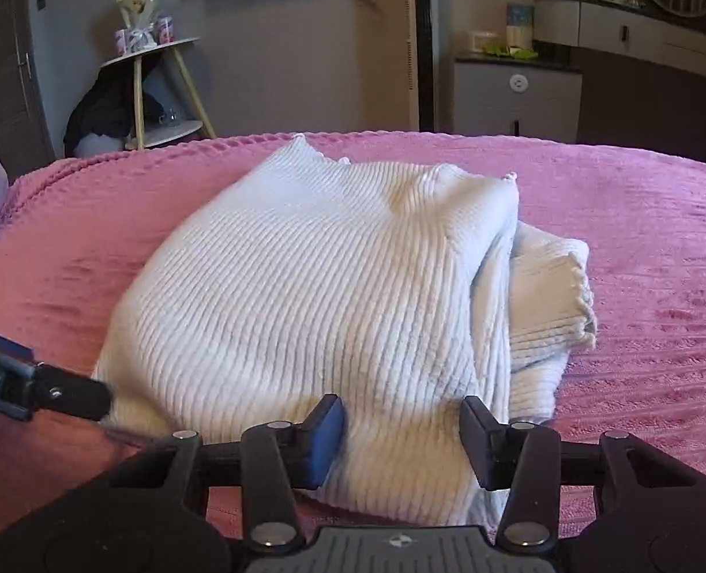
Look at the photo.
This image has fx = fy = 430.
the pink ribbed plush bedspread at pixel [684, 292] depth value:
21.7 cm
front-most of point [165, 397], point [602, 321]:
Point [165, 397]
dist point [251, 102] to the pink ribbed plush bedspread at pixel [684, 292]:
193.1 cm
point [566, 418] or point [251, 102] in front:
Point [566, 418]
point [457, 102] camera depth:
119.9 cm
line length point [566, 418] to point [165, 397]:
15.8 cm
